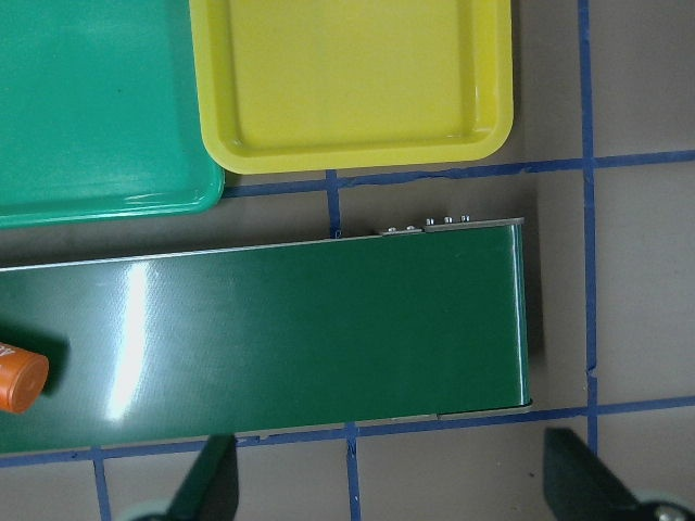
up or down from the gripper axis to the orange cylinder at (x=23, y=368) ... down
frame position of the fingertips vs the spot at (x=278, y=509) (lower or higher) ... higher
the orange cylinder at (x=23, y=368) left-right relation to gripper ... left
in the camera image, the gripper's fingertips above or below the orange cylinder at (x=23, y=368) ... below
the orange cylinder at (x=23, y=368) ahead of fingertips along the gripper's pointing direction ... 0.212 meters
